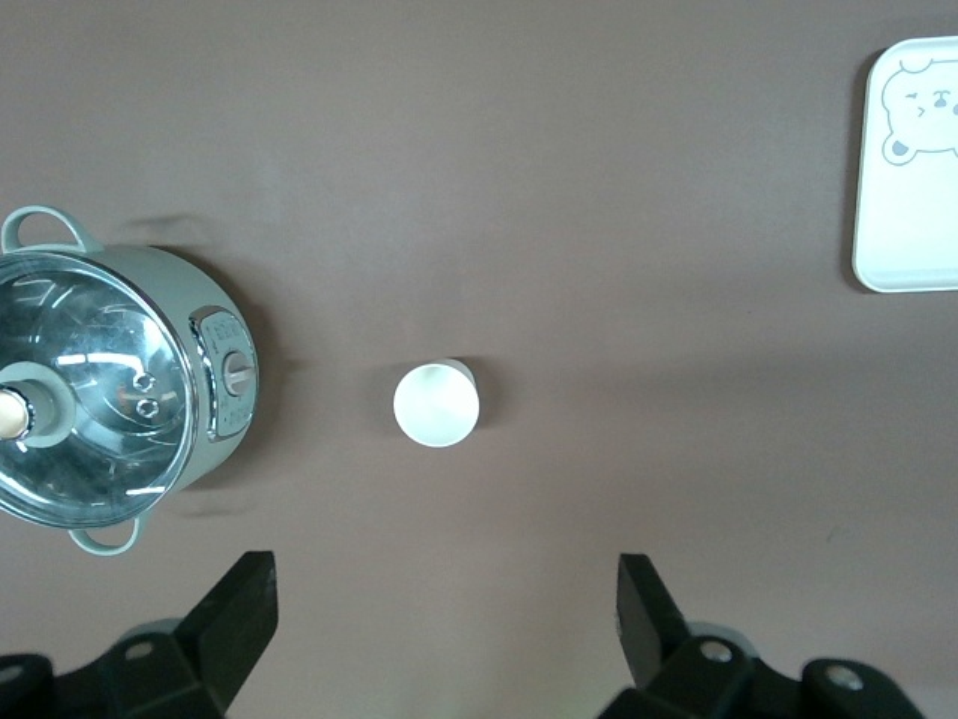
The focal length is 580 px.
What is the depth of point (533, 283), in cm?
57.7
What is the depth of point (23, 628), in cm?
69.0
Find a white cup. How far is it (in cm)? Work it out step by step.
Position in the image: (437, 397)
Opposite edges: (395, 415), (476, 394)
Size in pixels = sqrt((476 - 395)^2 + (415 - 394)^2) = 84 px
Physical size ≈ 7.7 cm
Distance from the camera = focal length * physical size / size in pixels = 580 * 7.7 / 84 = 53.2 cm
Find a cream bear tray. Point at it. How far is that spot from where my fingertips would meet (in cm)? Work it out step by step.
Where the fingertips would meet: pixel (447, 585), depth ≈ 16.4 cm
Cream bear tray: pixel (906, 225), depth ≈ 54.2 cm
Ahead = object depth - fingertip depth = 54.2 - 16.4 = 37.8 cm
Right of the fingertips ≈ 40.9 cm
Down from the fingertips ≈ -19.5 cm
Straight-line distance = sqrt(ahead^2 + right^2 + down^2) = sqrt(37.8^2 + 40.9^2 + (-19.5)^2) = 59.0 cm
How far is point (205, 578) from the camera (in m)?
0.664
